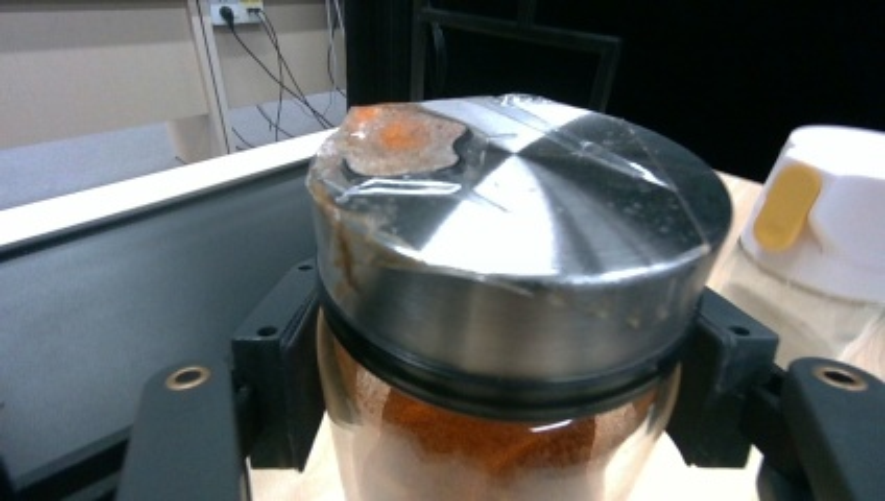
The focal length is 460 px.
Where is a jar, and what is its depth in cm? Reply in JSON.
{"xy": [520, 224], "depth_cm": 6.2}
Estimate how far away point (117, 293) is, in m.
0.28
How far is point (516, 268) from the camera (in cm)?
5.5
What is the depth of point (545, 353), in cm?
6.0
